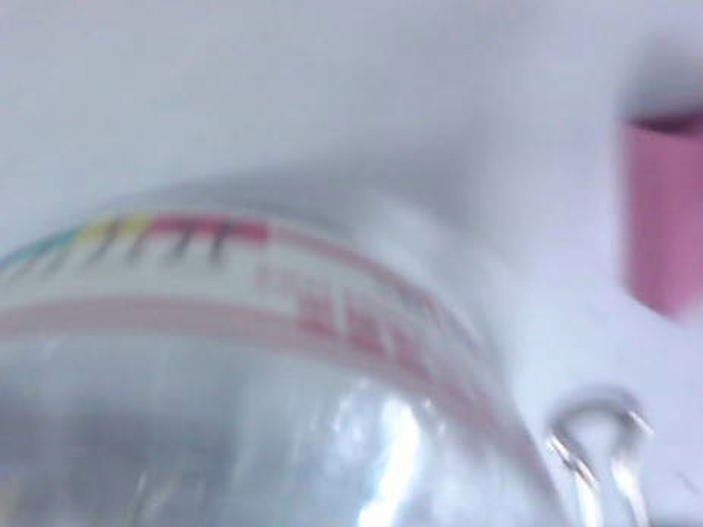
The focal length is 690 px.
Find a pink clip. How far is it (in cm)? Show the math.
Location: (696, 196)
Opposite edges: (695, 114), (695, 296)
Size in the image = 296 - 114 = 182 px
Actual size ≈ 2.4 cm
Distance = focal length × actual size / size in the image = 690 × 2.4 / 182 = 9.1 cm
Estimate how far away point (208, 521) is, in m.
0.120
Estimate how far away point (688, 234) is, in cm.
8.9
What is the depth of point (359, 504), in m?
0.117
